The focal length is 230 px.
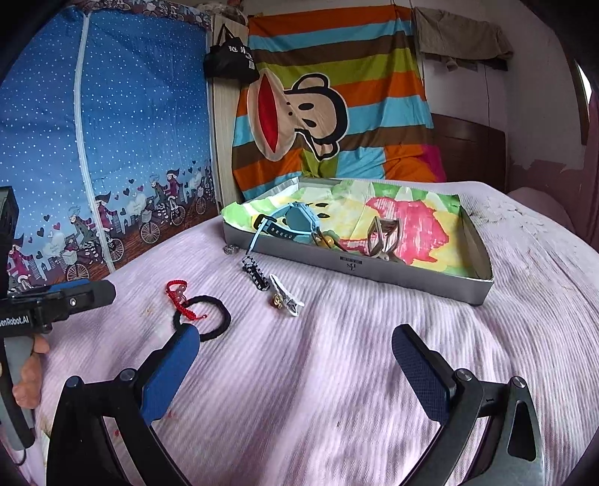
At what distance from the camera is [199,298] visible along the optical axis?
20.8 centimetres

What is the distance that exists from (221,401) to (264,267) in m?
0.16

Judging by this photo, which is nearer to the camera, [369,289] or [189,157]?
[369,289]

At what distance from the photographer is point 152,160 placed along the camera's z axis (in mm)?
749

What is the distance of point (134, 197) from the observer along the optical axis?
70.2 cm

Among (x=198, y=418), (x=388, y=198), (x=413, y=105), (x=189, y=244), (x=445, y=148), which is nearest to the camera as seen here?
(x=198, y=418)

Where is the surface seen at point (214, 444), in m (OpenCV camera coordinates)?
(-0.048, 0.108, 0.097)

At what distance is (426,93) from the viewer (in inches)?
43.25

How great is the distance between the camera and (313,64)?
1169 millimetres

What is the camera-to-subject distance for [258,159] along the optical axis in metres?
1.29

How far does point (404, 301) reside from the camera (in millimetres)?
199

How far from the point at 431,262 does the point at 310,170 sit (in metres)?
1.13

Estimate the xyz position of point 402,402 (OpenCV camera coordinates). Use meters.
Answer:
(0.071, 0.095, 0.120)

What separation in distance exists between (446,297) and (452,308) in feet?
0.07

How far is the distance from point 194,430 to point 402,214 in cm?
40.4

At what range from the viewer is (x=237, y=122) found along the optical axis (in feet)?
4.13

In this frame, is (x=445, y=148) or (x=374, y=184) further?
(x=445, y=148)

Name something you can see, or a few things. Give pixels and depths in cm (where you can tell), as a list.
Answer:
- black hair tie (213, 318)
- brown clip (384, 239): 22.2 cm
- grey tray (374, 271): 22.7 cm
- small ring (231, 249)
- bead (277, 301): 21.0 cm
- red cord bracelet (178, 294)
